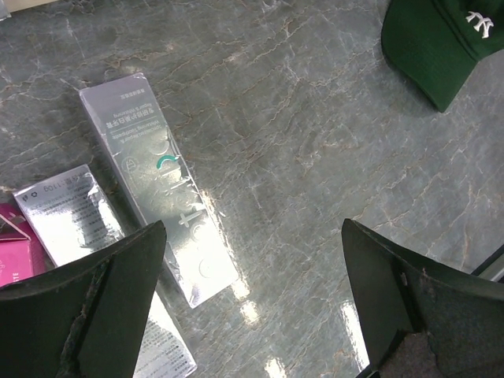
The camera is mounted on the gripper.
Which side edge of the image, left or right, would the red toothpaste box at pixel x=21, y=250 reach first if pushed sideways along the shortest route out?
=> left
To get the red toothpaste box at pixel x=21, y=250 out of the picture by the shortest sideways route, do I slide it right or left?
=> left
